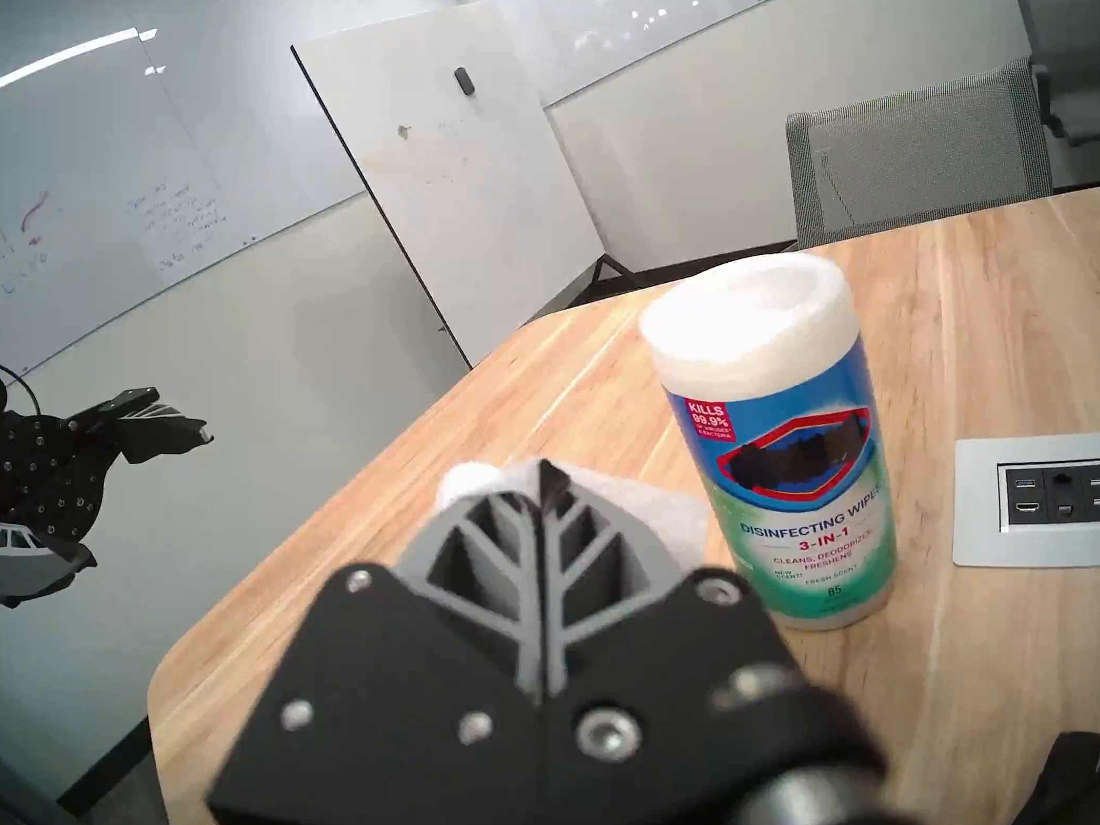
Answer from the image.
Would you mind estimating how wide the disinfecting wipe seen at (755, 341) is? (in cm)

It measures about 9.4 cm.

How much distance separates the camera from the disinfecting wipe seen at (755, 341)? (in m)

About 0.220 m.

